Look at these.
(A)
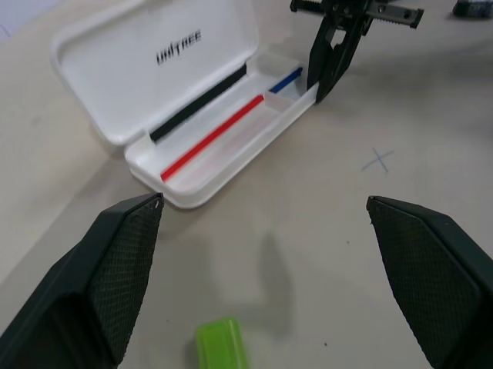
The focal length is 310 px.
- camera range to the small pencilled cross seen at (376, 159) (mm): 220
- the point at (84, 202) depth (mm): 247
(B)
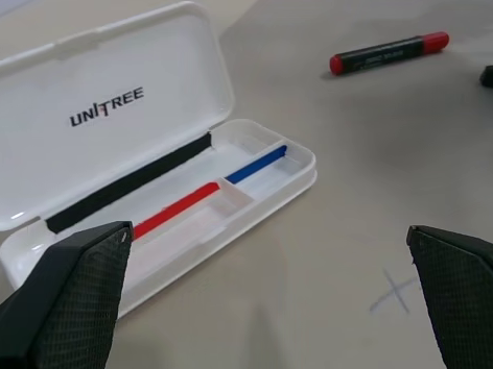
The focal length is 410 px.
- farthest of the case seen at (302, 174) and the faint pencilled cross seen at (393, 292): case
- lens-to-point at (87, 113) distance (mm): 245
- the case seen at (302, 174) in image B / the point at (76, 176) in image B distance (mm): 138
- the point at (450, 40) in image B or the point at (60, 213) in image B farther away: point at (450, 40) in image B
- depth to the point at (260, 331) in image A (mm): 163
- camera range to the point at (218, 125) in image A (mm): 273
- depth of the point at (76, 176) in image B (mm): 254
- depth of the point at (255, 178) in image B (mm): 271
